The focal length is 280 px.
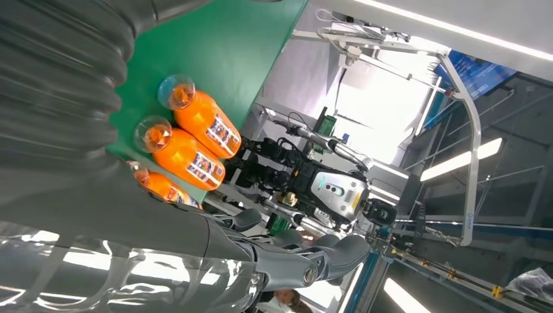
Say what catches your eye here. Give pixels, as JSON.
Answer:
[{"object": "bottles", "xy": [197, 134]}]

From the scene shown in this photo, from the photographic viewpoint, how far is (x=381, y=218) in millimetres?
1591
